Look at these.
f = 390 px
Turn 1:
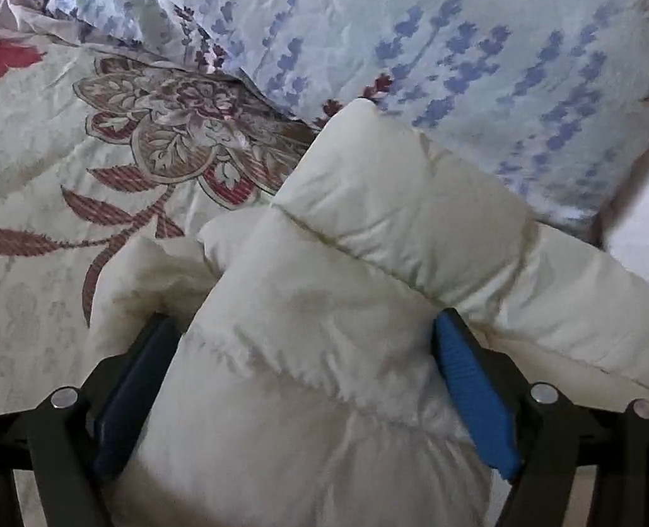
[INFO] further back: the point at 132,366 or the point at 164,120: the point at 164,120
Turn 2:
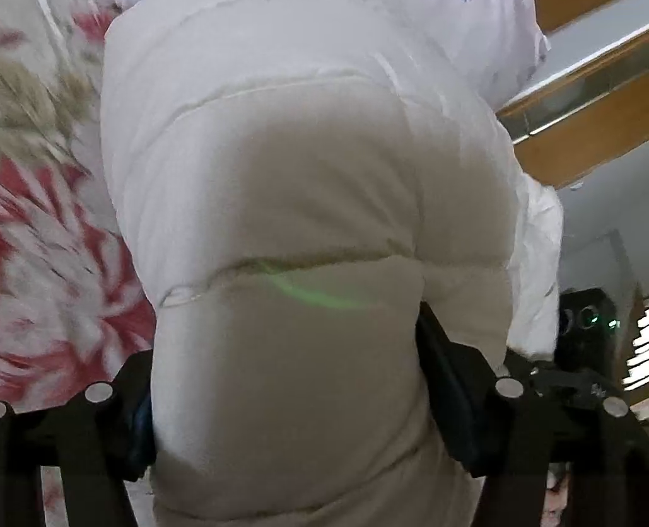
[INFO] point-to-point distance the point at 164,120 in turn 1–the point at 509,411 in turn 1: 0.171 m
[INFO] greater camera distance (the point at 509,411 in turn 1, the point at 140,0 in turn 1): the point at 140,0 in turn 1
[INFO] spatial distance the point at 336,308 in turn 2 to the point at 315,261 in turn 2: 0.012 m
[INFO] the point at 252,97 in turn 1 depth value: 0.184 m
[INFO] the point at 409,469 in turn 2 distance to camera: 0.089 m
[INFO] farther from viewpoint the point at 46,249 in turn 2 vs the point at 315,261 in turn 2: the point at 46,249 in turn 2
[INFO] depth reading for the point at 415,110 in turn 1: 0.175 m
